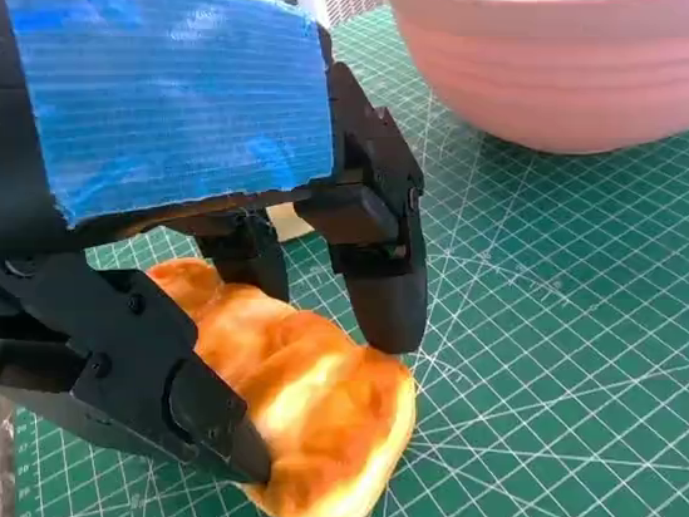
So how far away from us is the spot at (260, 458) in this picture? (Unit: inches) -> Its depth is about 4.6 inches.
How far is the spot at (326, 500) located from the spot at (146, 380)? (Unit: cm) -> Just about 6.4 centimeters.
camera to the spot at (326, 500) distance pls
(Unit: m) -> Depth: 0.122 meters.
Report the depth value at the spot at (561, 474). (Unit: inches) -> Looks like 5.8 inches.
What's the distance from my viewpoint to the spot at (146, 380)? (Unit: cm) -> Maybe 8.1 centimeters.
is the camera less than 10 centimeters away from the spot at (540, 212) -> No
